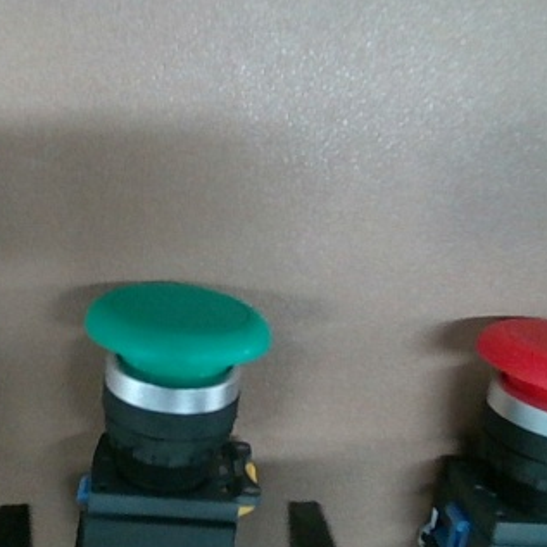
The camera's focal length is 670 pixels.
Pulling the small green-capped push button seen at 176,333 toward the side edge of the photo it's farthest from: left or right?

Right

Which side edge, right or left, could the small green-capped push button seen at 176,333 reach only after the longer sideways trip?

Right

